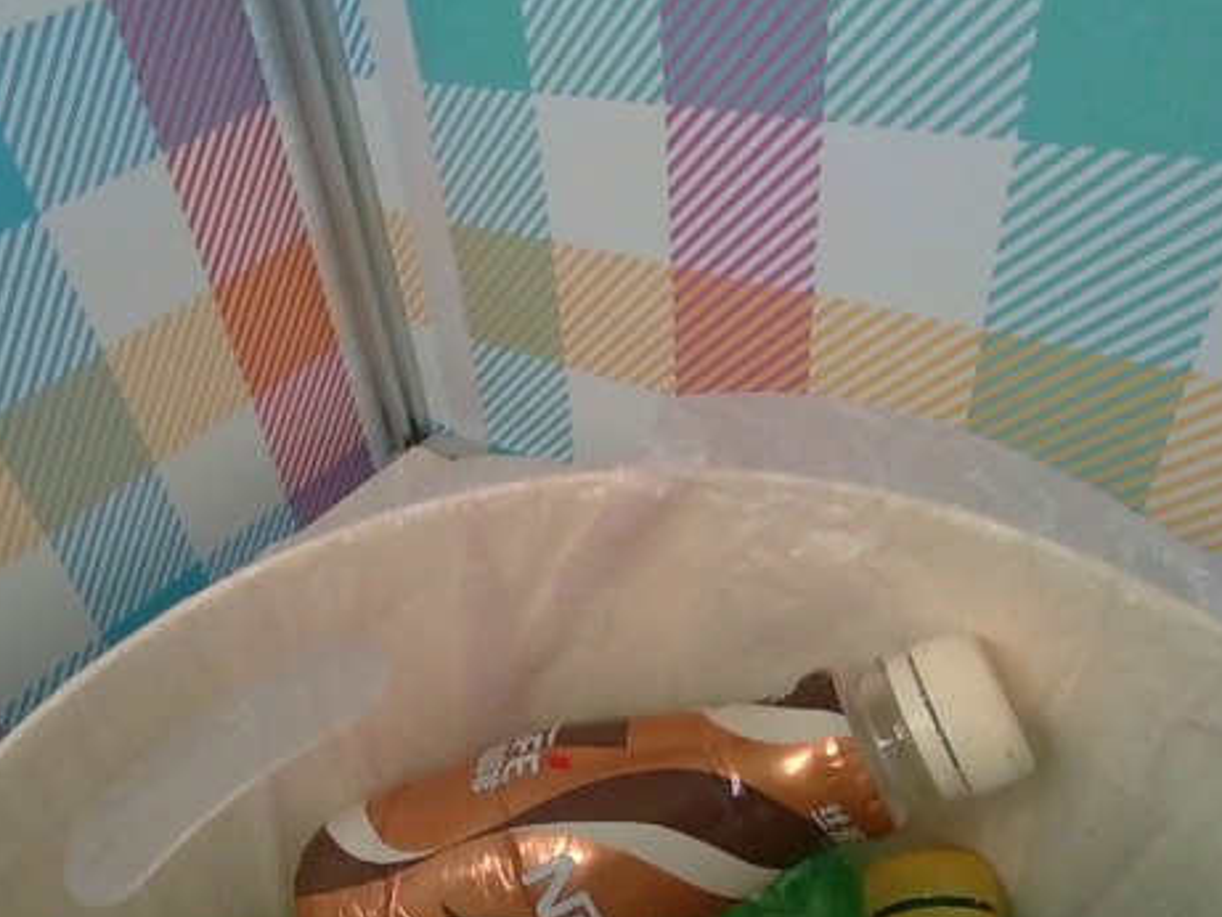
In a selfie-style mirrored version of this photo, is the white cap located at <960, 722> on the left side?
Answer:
yes
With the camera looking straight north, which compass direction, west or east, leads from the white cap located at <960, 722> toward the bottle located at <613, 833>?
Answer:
west
